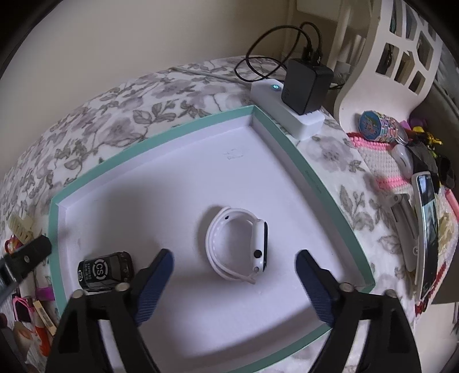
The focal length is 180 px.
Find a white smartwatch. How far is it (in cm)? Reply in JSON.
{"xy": [258, 240], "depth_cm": 11.7}
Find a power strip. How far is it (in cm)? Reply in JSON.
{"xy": [266, 91], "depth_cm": 21.1}
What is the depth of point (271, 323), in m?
0.12
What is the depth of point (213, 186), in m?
0.17
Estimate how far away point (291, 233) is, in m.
0.15
